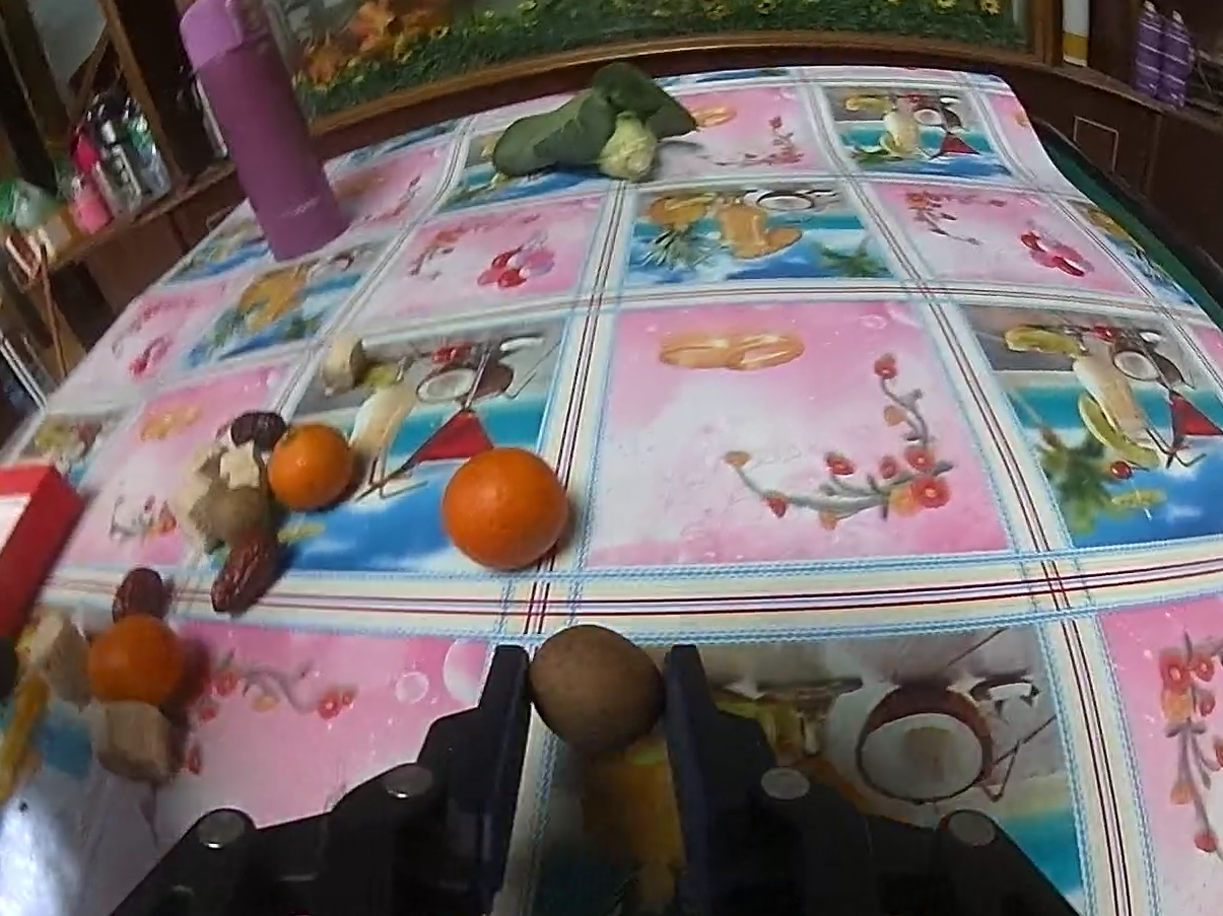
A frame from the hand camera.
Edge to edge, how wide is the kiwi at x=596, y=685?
A grasp on the kiwi at x=596, y=685 requires a jaw opening of about 1.0in.
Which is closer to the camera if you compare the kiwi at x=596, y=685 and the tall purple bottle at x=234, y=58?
In this photo, of the kiwi at x=596, y=685 and the tall purple bottle at x=234, y=58, the one closer to the camera is the kiwi.
